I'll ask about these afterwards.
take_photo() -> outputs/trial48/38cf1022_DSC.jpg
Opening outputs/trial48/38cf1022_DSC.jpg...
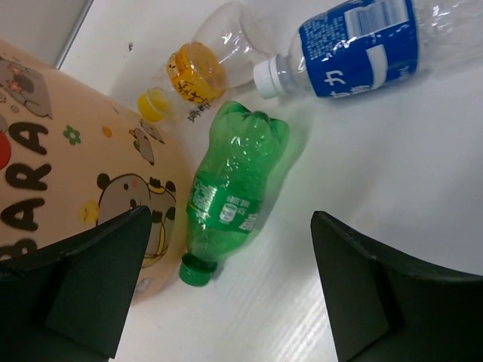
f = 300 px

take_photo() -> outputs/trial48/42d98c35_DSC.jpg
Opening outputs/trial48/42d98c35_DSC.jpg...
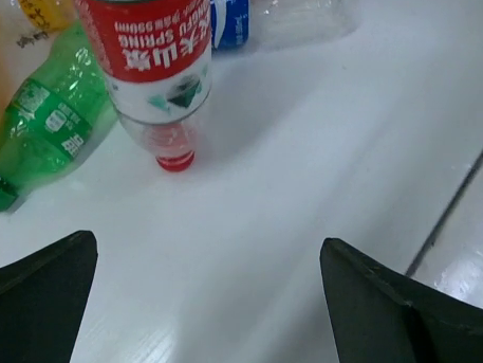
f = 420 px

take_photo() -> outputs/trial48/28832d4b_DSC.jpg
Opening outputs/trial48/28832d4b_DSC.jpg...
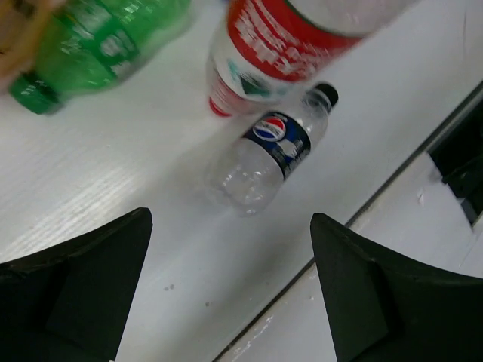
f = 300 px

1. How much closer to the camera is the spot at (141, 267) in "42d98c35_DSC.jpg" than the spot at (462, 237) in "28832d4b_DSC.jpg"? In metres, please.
0.069 m.
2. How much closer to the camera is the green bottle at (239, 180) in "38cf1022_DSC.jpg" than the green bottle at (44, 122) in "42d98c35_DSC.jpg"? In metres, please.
0.068 m.
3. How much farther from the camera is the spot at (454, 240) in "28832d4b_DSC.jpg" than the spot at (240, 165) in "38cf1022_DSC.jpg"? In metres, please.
0.144 m.
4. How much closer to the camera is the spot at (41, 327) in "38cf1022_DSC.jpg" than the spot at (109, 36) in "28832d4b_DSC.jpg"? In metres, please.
0.142 m.
